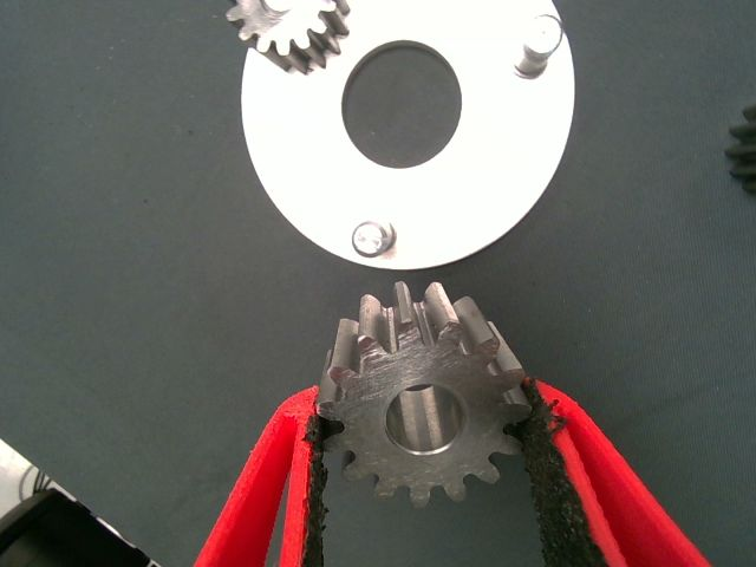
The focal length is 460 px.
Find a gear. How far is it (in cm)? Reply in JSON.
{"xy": [431, 422], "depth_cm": 9.3}
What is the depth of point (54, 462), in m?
0.252
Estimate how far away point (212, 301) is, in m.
0.218
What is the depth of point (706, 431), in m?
0.207
